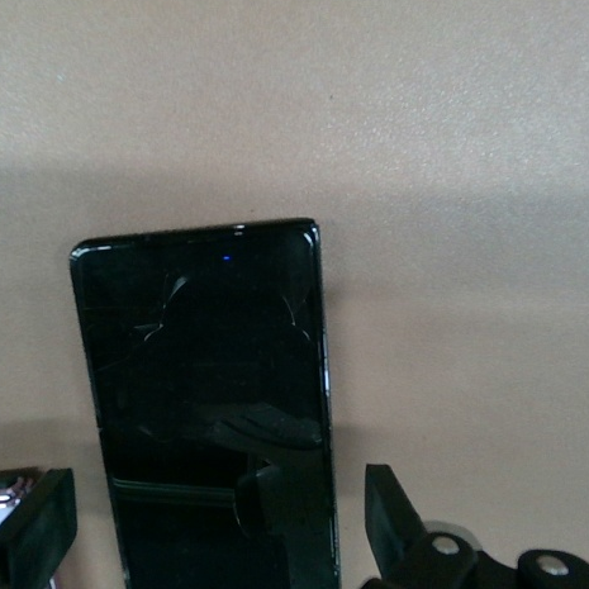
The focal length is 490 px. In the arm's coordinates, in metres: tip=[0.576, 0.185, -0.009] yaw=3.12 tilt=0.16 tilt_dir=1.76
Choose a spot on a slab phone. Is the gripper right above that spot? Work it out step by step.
Slab phone: at (215, 532)
Where the gripper would land: (222, 476)
Gap right in the image ≈ -0.002 m
Gap up in the image ≈ -0.015 m
Image right, in the arm's axes = (cos(yaw), sin(yaw)) = (cos(3.12), sin(3.12)) = (-1.000, 0.022)
Image up, in the arm's axes = (-sin(yaw), cos(yaw)) = (-0.022, -1.000)
Move = gap right × image right + gap up × image up = -0.002 × (-1.000, 0.022) + (-0.015) × (-0.022, -1.000) = (0.002, 0.015) m
Target = tip + move = (0.576, 0.185) + (0.002, 0.015) = (0.578, 0.200) m
Length of the move = √(0.002² + 0.015²) = 0.015 m
Lined up (within 0.02 m)? 0.015 < 0.02, so yes
